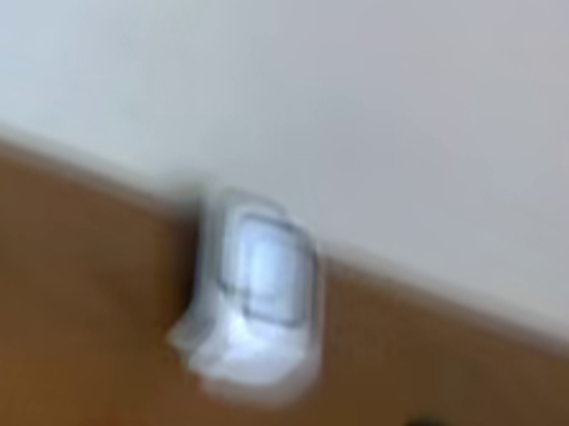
pixel (29, 67) camera depth (metres) = 0.599
pixel (159, 394) z-depth (metres) = 0.640
pixel (419, 391) / pixel (205, 121) distance (metres) = 0.348
